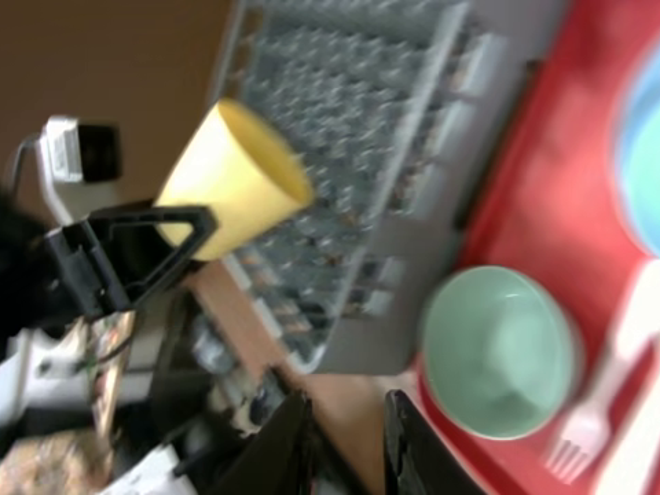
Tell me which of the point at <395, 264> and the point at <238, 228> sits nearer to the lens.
The point at <238, 228>, I think.
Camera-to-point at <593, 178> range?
30.6cm from the camera.
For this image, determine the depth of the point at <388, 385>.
Looks like 45.4cm.
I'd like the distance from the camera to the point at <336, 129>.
It's 54.8cm away.
